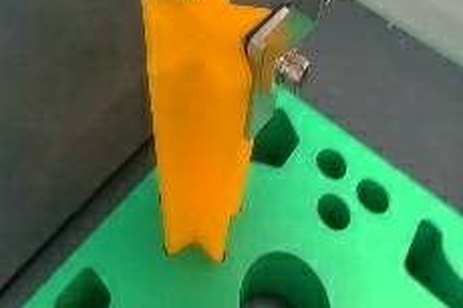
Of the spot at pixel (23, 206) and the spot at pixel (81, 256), the spot at pixel (23, 206) is lower.
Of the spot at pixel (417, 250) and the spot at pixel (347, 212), the spot at pixel (417, 250) is lower.
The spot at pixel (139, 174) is 0 in above the table.
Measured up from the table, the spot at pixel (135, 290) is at 2 in.
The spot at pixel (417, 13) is 8 in above the table.
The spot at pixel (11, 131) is 2 in above the table.
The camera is 9 in above the table.
